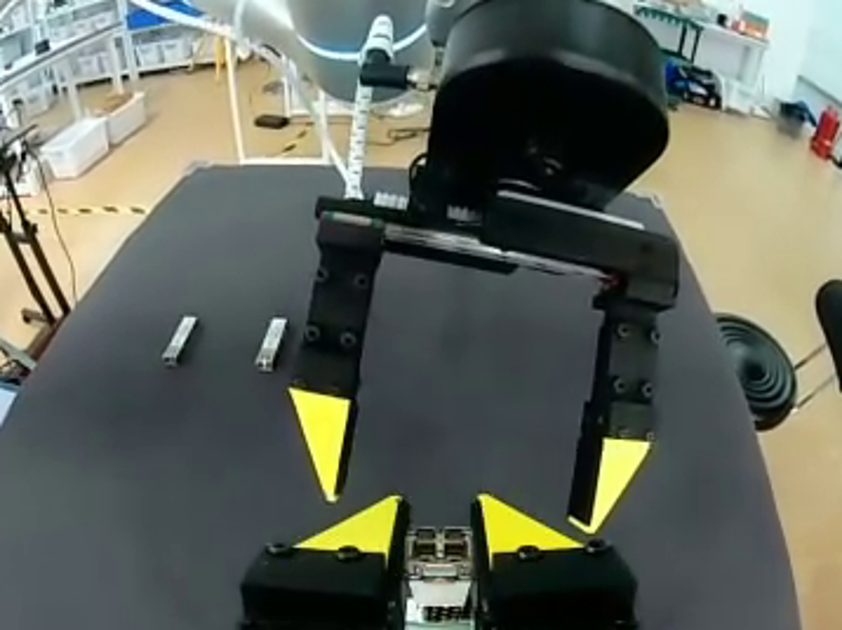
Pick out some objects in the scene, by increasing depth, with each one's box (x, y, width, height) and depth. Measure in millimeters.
black round stool: [715, 313, 82, 120], 954 mm
white plastic bin: [42, 118, 69, 63], 2151 mm
white plastic bin: [106, 92, 42, 54], 2523 mm
red fire extinguisher: [809, 106, 33, 54], 3007 mm

